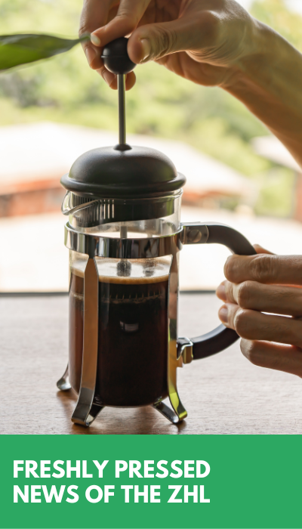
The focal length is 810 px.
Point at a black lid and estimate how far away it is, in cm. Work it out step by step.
Location: (123, 173)
Endpoints: (63, 176), (182, 174)
Size in pixels = sqrt((182 - 63)^2 + (176 - 174)^2) = 119 px
Physical size: about 7.5 cm
Distance from the camera = focal length * physical size / size in pixels = 810 * 7.5 / 119 = 51.1 cm
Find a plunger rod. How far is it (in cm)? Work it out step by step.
Location: (121, 109)
Endpoints: (121, 73), (122, 144)
Size in pixels = sqrt((122 - 121)^2 + (144 - 73)^2) = 71 px
Physical size: about 4.7 cm
Distance from the camera = focal length * physical size / size in pixels = 810 * 4.7 / 71 = 53.6 cm
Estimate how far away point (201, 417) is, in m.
0.572
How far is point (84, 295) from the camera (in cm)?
53.4
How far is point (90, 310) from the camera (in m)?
0.533
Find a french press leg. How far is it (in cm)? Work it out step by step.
Location: (89, 351)
Endpoints: (86, 425), (92, 258)
Size in pixels = sqrt((92 - 86)^2 + (425 - 258)^2) = 167 px
Physical size: about 11.1 cm
Distance from the camera = focal length * physical size / size in pixels = 810 * 11.1 / 167 = 53.8 cm
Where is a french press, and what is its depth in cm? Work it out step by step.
Location: (130, 273)
Endpoints: (124, 38), (133, 403)
Size in pixels = sqrt((133 - 124)^2 + (403 - 38)^2) = 365 px
Physical size: about 24.3 cm
Distance from the camera = focal length * physical size / size in pixels = 810 * 24.3 / 365 = 53.9 cm
